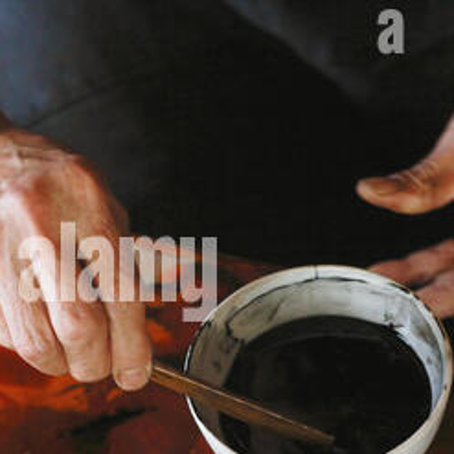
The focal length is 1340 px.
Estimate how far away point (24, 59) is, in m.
0.829
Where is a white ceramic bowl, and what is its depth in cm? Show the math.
Position in the image: (304, 304)
Edges: (214, 311), (434, 434)
Size in the image = sqrt((434 - 214)^2 + (434 - 311)^2) = 252 px
True size: about 11.8 cm
Distance = focal length * true size / size in the image = 1340 * 11.8 / 252 = 62.7 cm
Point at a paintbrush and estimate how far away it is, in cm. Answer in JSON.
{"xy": [158, 372], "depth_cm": 60.4}
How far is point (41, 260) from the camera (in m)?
0.594
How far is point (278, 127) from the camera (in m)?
0.818
